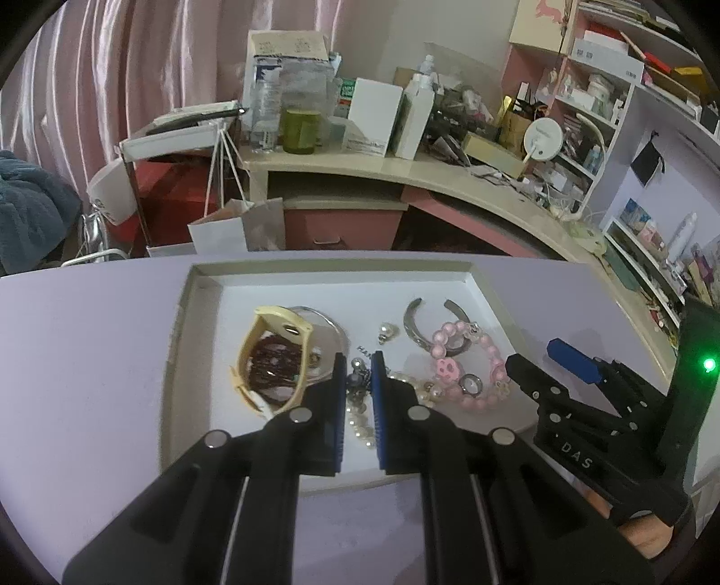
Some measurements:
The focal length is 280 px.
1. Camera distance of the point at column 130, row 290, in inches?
8.3 in.
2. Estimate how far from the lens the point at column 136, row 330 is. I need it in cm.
18.5 cm.
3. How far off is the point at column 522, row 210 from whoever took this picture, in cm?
61.0 cm.
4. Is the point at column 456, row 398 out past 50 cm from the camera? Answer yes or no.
No.
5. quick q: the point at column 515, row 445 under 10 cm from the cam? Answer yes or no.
Yes.
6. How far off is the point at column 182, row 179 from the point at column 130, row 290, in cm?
41.3 cm.
